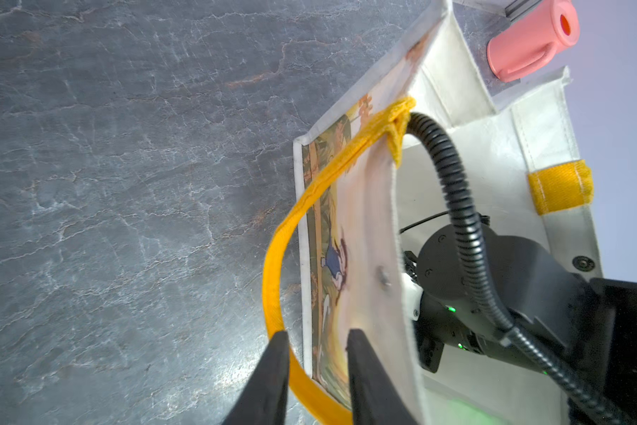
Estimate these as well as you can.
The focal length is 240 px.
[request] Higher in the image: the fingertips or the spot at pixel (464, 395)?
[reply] the fingertips
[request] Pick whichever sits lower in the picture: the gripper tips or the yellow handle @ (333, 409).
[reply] the yellow handle @ (333, 409)
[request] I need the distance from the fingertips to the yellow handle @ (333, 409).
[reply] 0.026 m
